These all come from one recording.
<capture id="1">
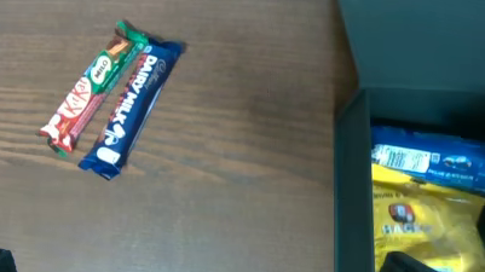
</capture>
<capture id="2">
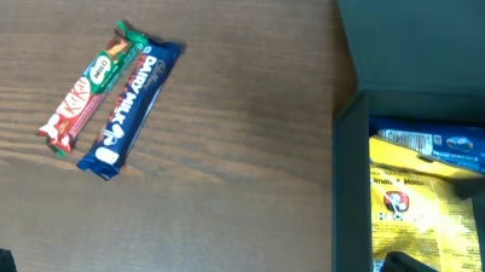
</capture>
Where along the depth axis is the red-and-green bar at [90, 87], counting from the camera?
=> About 14.0 inches
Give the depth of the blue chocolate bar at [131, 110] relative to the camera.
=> About 13.8 inches
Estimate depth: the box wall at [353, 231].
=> About 11.8 inches
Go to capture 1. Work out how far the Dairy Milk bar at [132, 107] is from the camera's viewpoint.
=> About 13.9 inches
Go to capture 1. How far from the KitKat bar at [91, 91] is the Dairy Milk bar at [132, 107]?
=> About 1.7 inches
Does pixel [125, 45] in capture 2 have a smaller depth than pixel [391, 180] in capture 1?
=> No
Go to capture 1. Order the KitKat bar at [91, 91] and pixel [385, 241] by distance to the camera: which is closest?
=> Pixel [385, 241]
